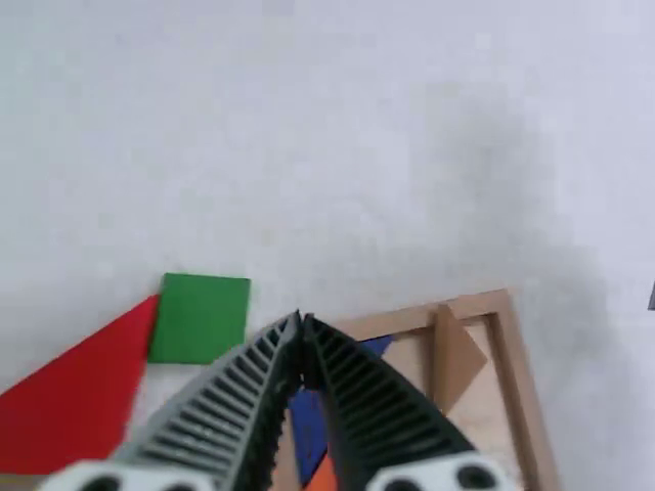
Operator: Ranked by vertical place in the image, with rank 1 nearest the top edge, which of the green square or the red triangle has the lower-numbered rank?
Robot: The green square.
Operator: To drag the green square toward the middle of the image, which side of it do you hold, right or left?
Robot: Right.
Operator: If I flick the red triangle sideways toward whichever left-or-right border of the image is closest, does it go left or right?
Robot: Left.
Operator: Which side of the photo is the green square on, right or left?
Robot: Left.
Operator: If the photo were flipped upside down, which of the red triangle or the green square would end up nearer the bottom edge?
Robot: The green square.
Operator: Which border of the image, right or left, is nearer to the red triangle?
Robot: Left.
